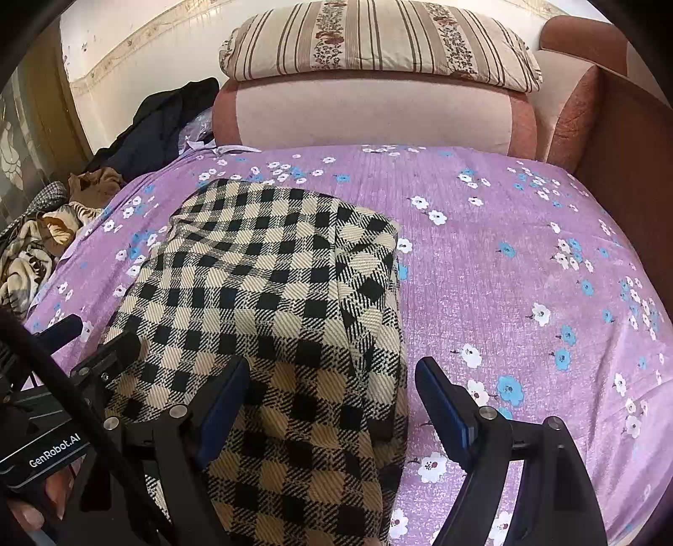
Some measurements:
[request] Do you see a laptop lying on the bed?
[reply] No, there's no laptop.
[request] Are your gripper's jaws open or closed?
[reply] My gripper's jaws are open, with a gap between them.
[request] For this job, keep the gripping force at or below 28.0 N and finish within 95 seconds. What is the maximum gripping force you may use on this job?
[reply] 28.0 N
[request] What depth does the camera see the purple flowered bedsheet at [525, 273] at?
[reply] The camera sees the purple flowered bedsheet at [525, 273] at a depth of 21.9 centimetres.
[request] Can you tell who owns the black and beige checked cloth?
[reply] No, I can't tell who owns it from the photo.
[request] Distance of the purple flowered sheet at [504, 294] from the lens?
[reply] In this image, the depth of the purple flowered sheet at [504, 294] is roughly 20.8 centimetres.
